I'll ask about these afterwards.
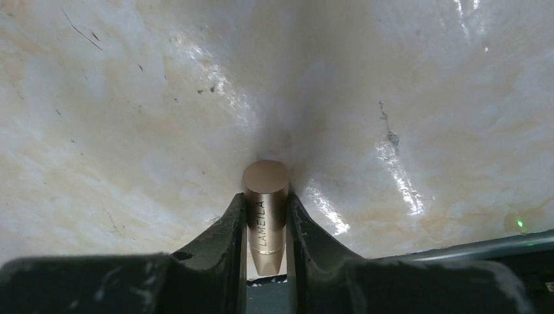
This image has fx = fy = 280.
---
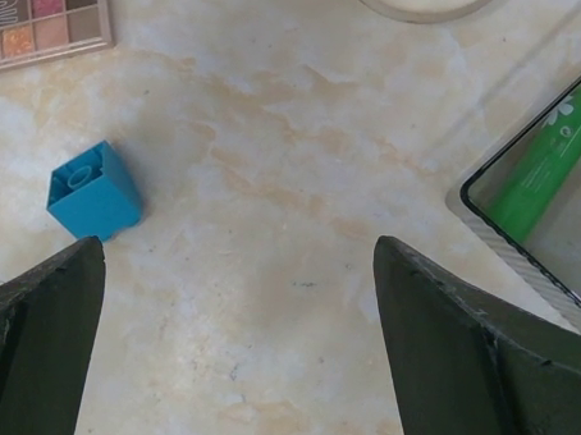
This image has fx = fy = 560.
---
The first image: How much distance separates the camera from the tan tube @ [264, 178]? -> About 0.128m.
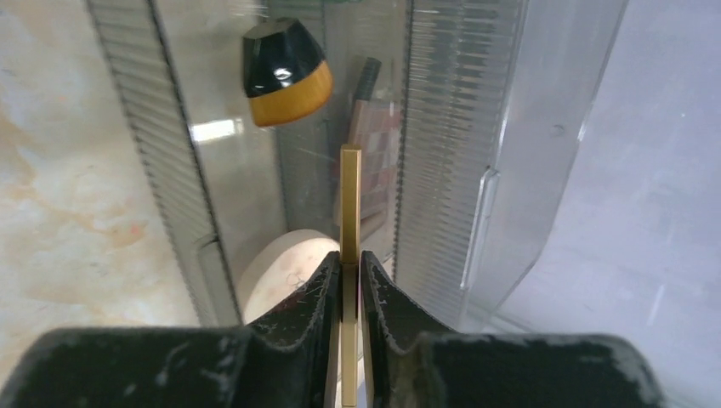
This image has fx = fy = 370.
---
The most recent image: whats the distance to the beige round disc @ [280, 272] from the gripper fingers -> 0.078m, roughly.
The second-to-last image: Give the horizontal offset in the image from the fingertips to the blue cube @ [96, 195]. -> 0.065m to the left, roughly.
